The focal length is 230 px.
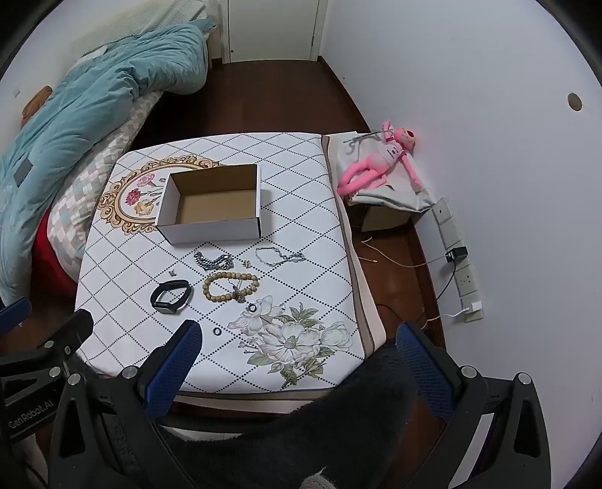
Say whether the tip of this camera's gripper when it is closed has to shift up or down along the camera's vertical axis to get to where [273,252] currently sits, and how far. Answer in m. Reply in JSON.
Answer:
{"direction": "up", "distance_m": 0.042}

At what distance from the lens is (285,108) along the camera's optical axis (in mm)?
1271

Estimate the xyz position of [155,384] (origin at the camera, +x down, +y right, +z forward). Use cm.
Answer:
(4.4, -5.0, 6.0)

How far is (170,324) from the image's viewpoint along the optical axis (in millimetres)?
332

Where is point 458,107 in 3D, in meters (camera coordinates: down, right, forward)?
(-0.472, 0.508, 0.492)

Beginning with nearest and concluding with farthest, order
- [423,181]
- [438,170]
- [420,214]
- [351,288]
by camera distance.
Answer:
[351,288], [438,170], [423,181], [420,214]

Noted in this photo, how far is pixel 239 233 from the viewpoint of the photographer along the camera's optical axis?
381mm

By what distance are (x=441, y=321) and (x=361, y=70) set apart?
4.601 feet

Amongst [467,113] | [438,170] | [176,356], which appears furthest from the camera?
[438,170]

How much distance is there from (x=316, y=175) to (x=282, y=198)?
0.319 ft

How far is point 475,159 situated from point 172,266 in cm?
82.2

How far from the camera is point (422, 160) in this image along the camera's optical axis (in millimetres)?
755

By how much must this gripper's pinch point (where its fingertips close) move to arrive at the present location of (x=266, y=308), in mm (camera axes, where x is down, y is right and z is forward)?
(47, -54, 233)

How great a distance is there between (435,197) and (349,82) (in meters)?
1.114

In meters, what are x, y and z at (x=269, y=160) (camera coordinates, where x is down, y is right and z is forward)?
(-0.215, -0.066, 0.487)

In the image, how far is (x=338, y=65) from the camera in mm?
1328

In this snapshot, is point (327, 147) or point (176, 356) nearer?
point (176, 356)

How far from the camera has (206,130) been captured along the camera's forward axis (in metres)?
1.132

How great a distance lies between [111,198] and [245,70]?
1838 millimetres

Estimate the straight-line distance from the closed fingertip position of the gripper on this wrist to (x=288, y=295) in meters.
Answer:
0.248

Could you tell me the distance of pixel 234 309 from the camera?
356 millimetres

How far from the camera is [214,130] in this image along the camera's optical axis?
3.724ft

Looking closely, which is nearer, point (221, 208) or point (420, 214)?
point (221, 208)

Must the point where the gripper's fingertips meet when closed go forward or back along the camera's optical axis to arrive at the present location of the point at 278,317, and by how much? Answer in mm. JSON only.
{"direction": "forward", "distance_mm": 230}

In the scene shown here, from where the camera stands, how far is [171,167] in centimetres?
45.9

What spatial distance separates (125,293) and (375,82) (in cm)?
136.5

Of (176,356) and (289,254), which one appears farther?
(289,254)
